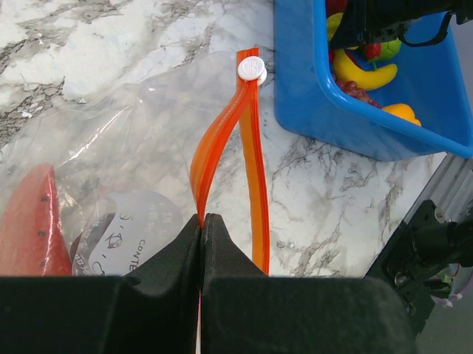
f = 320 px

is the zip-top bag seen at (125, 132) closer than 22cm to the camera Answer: no
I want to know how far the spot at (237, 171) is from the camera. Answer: I'd say 40.7cm.
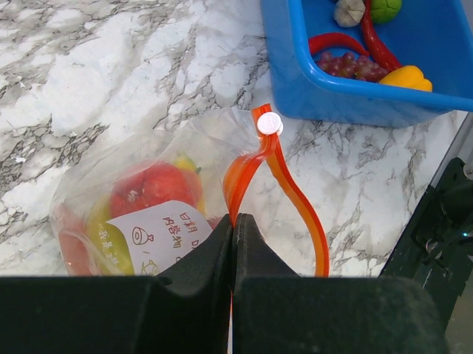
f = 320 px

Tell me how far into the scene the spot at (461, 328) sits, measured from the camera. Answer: The spot at (461, 328) sits about 43.1cm away.
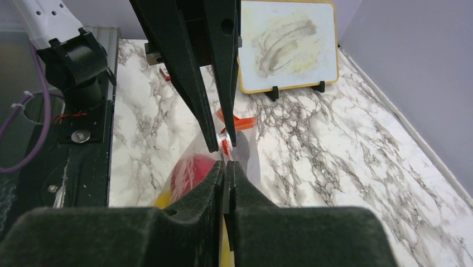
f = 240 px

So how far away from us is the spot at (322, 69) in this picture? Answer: The depth is 63.7cm.
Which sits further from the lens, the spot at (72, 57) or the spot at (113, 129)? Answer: The farther one is the spot at (113, 129).
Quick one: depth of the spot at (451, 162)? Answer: Somewhere near 57.8cm.
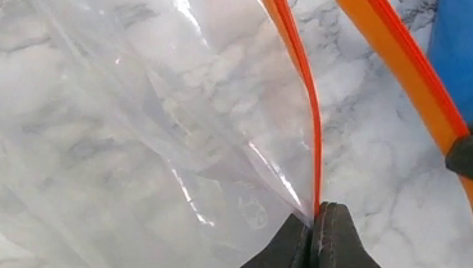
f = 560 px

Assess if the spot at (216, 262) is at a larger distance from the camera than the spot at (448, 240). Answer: no
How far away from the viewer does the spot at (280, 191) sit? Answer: I'd say 38.4cm.
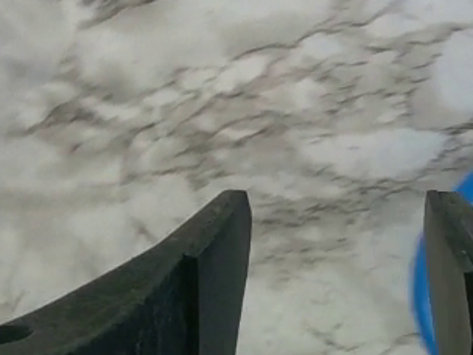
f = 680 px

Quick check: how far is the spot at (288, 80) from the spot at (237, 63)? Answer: Approximately 3.1cm.
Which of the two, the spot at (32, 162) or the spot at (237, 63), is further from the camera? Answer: The spot at (32, 162) is farther.
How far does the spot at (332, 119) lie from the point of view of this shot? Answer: The depth is 34.8cm.
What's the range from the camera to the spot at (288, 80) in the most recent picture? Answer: 35.6cm, roughly.
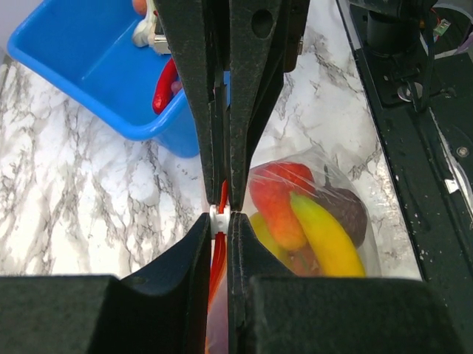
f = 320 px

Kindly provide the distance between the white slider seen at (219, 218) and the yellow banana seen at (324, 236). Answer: approx 14.2cm
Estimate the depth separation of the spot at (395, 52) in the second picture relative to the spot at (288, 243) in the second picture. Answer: Roughly 16.2cm.
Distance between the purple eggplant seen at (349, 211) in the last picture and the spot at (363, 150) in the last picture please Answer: I'd say 14.0cm.
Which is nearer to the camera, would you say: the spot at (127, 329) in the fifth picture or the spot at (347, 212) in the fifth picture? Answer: The spot at (127, 329) in the fifth picture is closer.
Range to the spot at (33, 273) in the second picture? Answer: The camera is 31.3cm from the spot at (33, 273) in the second picture.
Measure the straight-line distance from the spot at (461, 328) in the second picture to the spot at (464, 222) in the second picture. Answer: It's about 15.1cm.
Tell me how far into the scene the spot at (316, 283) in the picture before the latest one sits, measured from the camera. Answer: It's roughly 35.7cm from the lens.
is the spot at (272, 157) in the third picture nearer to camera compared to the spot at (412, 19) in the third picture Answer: yes
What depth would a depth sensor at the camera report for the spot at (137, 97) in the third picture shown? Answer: It's 51.9cm away.
